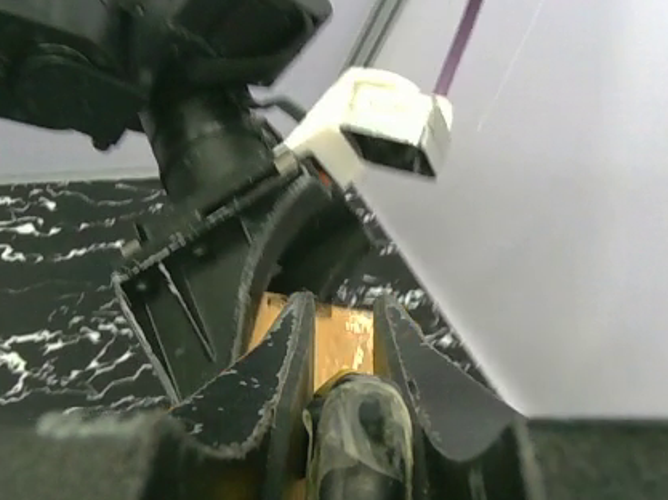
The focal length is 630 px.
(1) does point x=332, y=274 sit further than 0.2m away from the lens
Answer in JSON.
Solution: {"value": true}
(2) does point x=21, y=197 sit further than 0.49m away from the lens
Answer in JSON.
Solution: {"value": true}
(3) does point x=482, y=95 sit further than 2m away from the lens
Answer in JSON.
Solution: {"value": false}
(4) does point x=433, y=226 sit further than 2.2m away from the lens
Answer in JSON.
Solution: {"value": false}
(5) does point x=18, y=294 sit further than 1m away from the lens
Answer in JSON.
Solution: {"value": false}
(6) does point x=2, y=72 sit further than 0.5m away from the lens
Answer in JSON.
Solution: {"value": false}
